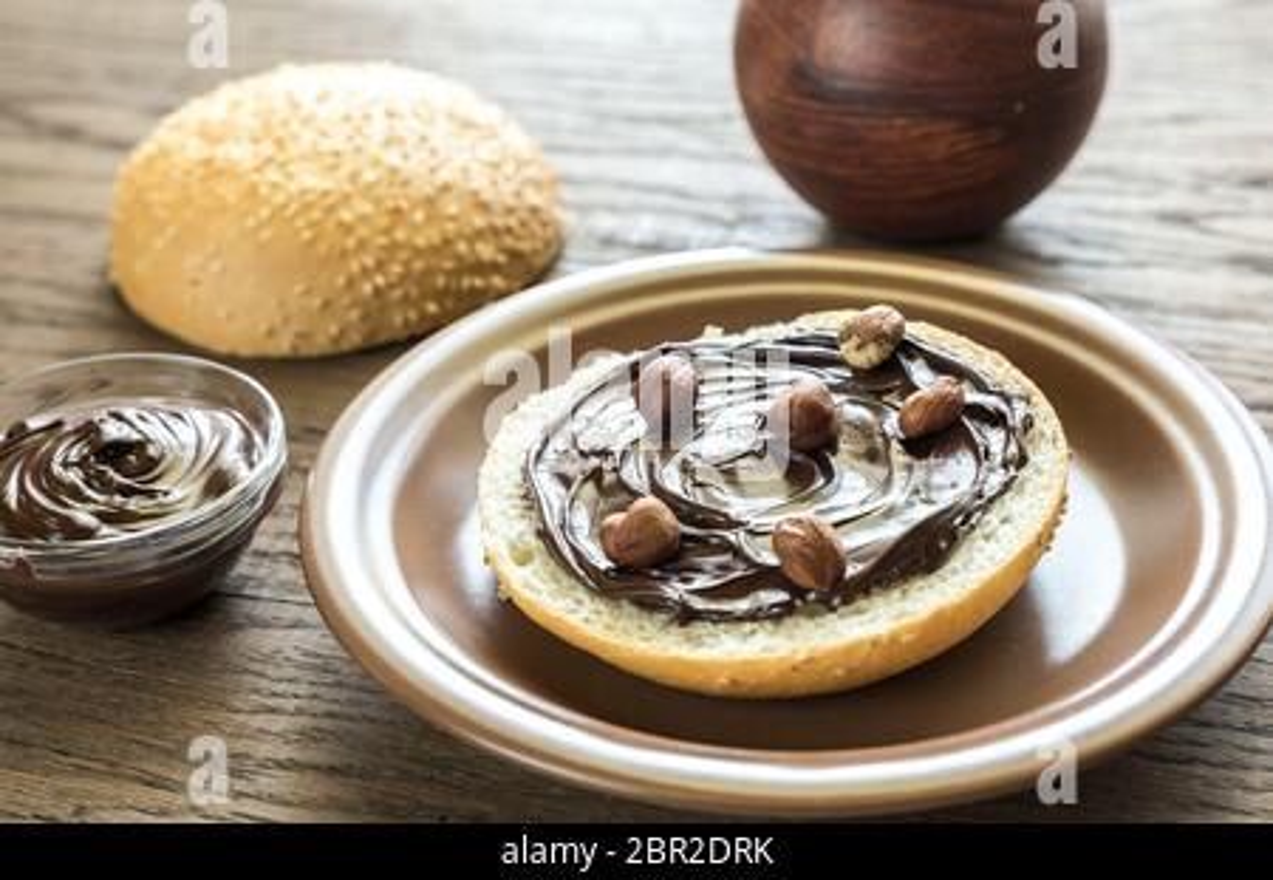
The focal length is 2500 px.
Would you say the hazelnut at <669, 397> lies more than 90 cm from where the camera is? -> No
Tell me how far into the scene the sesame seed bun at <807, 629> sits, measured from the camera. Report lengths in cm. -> 41.1
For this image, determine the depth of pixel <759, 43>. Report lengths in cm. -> 56.2
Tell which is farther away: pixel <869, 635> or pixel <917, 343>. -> pixel <917, 343>
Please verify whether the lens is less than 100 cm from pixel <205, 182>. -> Yes
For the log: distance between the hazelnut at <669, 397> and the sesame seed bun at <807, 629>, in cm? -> 6.2
